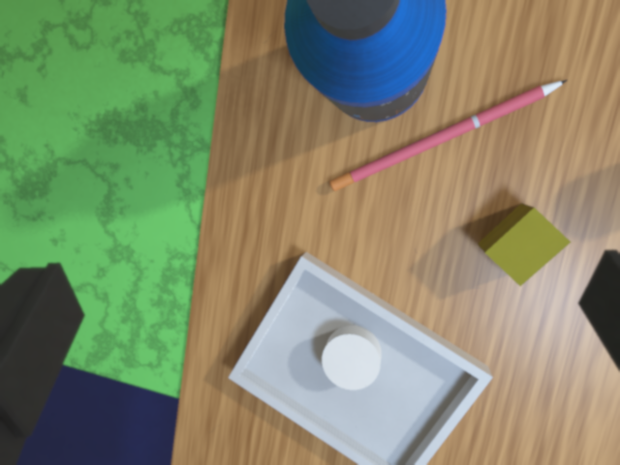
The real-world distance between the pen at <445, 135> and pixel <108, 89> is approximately 22.4cm.
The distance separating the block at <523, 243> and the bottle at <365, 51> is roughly 15.0cm.
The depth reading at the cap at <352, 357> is 29.6cm.
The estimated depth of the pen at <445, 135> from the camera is 27.8cm.
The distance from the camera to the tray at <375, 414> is 31.6cm.
